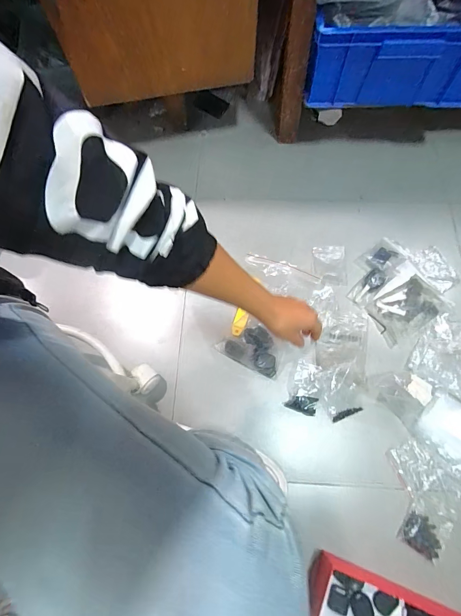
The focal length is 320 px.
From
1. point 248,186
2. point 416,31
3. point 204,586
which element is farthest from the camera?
point 248,186

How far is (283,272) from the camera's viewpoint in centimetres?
54.0

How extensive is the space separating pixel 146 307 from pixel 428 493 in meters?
0.613

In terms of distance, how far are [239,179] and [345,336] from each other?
452mm

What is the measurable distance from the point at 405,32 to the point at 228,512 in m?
0.776

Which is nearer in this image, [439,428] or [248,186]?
[439,428]

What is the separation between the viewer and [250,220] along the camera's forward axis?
2.446 ft

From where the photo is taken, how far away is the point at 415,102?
2.173 feet

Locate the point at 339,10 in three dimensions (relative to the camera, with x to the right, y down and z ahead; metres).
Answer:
(0.190, -0.519, 0.552)

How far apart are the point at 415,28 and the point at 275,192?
363 millimetres

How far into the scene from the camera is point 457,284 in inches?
25.94

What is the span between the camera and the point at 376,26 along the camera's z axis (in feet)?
1.831

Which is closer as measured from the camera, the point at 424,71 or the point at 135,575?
the point at 135,575

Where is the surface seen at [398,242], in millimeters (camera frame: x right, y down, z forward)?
(376, -147, 705)

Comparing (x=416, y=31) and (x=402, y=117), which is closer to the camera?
(x=416, y=31)

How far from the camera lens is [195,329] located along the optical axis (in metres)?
0.644

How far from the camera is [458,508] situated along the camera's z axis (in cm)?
52.2

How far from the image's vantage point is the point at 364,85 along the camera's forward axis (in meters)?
0.642

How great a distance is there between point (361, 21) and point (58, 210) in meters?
0.678

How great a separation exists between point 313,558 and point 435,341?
441 millimetres

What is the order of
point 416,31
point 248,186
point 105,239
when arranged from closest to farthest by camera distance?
point 105,239 < point 416,31 < point 248,186

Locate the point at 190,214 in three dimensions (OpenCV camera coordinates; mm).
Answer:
(-34, -80, 273)

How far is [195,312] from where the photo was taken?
0.656 metres
